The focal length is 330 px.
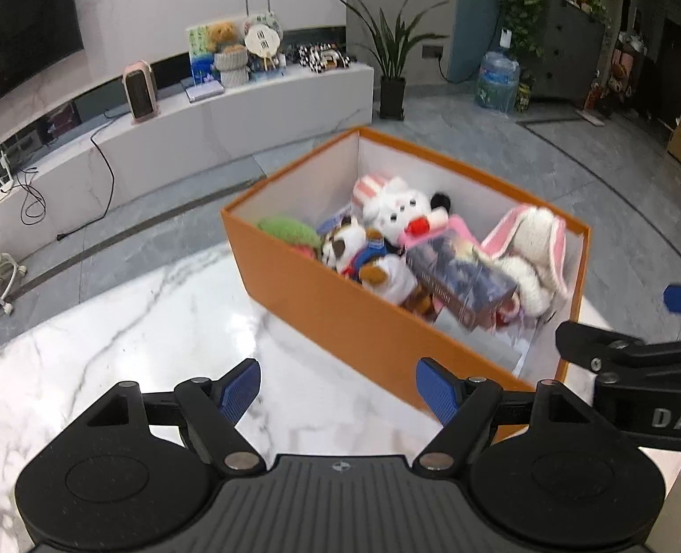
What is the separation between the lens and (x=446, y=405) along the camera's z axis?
4.02 inches

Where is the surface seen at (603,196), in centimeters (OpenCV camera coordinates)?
(132.9, -41.5, 124.9)

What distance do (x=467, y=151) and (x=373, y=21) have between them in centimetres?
80.3

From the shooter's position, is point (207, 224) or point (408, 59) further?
point (408, 59)

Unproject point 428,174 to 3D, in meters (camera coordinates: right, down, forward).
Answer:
(0.101, -0.119, 0.364)

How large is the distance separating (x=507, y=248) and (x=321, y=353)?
0.21 meters

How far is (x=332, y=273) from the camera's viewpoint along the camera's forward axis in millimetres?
220

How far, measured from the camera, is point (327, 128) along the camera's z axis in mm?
1448

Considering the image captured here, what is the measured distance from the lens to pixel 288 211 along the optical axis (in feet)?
1.15

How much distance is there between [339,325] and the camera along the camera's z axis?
0.26 meters

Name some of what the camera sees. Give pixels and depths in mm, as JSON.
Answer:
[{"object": "white marble table", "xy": [138, 322], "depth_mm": 327}, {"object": "orange box", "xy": [338, 309], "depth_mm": 244}]

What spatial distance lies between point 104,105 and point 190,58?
17.91 inches

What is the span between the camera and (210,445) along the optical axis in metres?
0.06

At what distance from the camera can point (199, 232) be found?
40.60 inches

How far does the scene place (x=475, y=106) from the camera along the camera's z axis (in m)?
1.84

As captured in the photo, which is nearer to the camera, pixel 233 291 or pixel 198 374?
pixel 198 374

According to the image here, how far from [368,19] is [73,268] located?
1.75m

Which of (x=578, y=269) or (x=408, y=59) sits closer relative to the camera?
(x=578, y=269)
